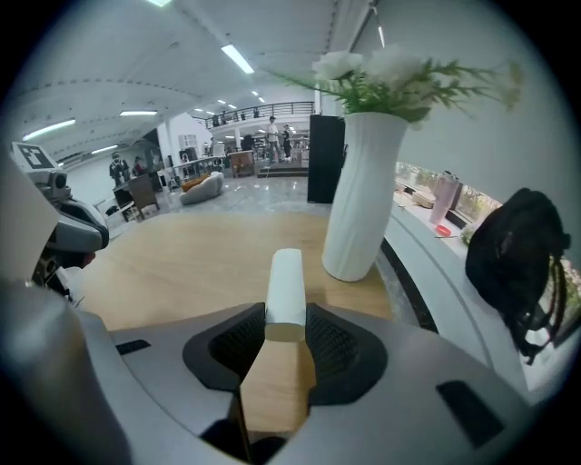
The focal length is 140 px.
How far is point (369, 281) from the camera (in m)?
0.214
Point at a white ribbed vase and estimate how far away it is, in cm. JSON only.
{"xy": [364, 196], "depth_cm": 14.4}
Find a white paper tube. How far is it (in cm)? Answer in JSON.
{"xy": [285, 298], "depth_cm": 11.4}
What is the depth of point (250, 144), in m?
4.099
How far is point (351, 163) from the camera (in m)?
0.145
